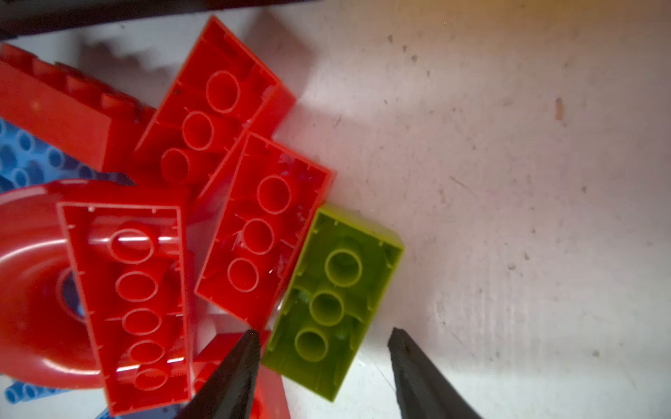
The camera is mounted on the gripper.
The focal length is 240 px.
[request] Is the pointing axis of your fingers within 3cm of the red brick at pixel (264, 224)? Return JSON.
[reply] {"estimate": false}
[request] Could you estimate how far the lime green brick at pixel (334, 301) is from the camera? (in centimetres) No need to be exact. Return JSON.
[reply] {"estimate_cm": 10}
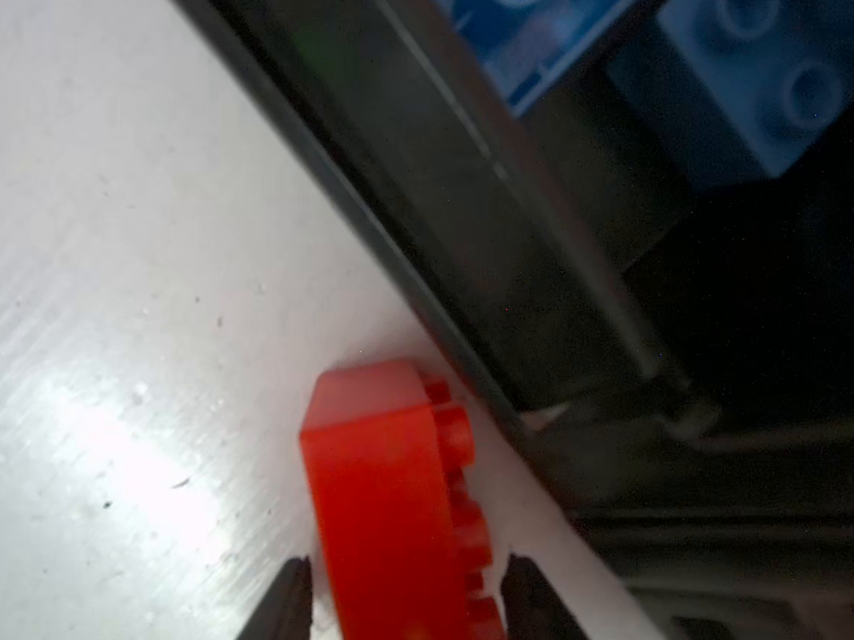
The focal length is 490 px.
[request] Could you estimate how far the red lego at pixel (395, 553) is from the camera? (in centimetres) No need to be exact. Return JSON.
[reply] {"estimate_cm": 7}
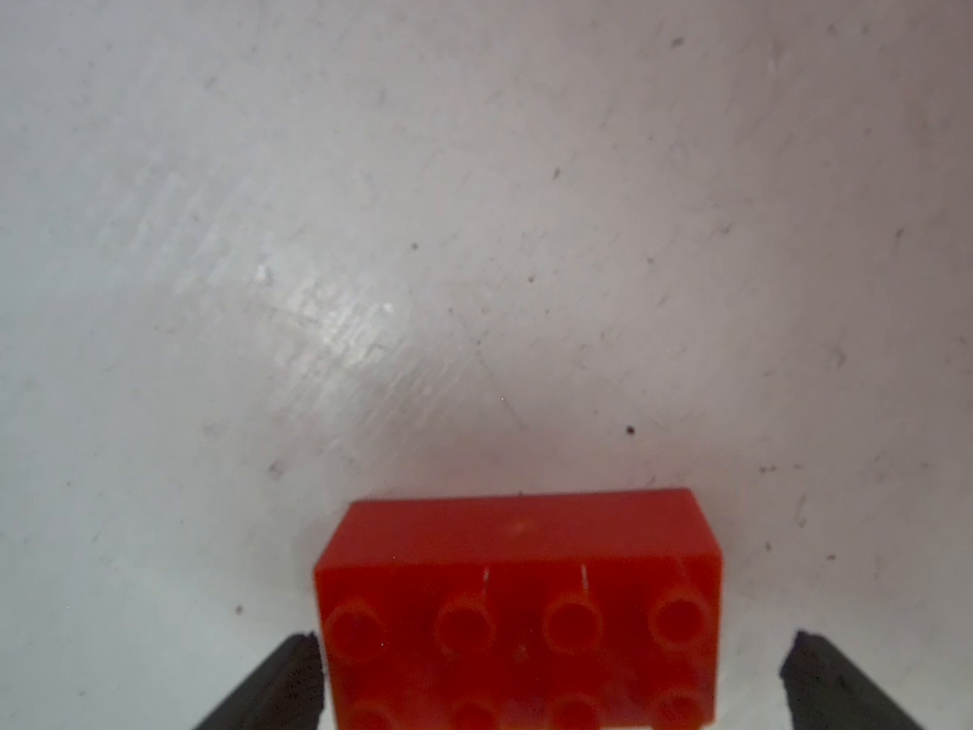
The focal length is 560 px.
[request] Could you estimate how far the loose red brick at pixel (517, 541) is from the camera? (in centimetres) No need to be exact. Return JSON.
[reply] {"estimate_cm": 9}
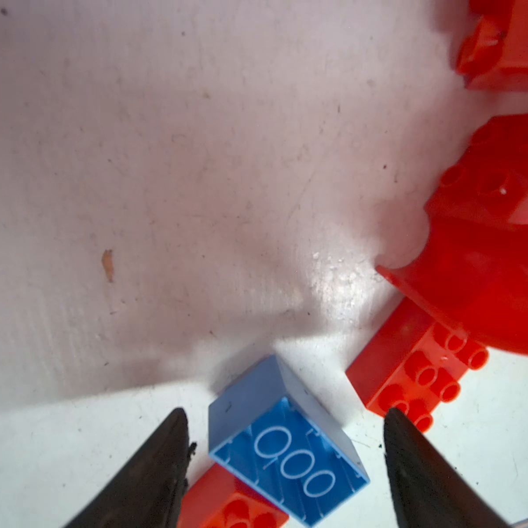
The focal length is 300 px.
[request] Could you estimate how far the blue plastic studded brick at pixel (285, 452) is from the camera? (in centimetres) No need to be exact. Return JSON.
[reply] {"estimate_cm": 10}
